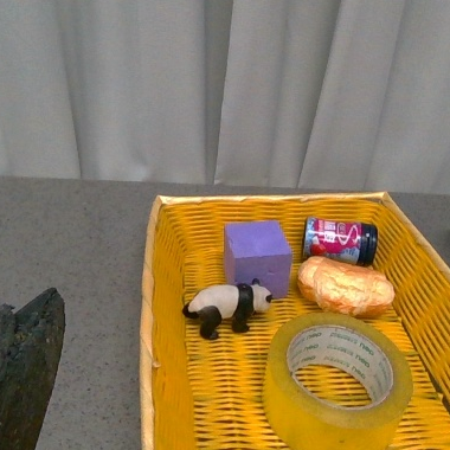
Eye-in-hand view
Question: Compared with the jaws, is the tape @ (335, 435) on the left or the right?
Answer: Right.

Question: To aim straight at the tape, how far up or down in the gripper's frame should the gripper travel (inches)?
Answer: 9.1 inches down.

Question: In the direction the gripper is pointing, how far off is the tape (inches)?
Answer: 5.2 inches.

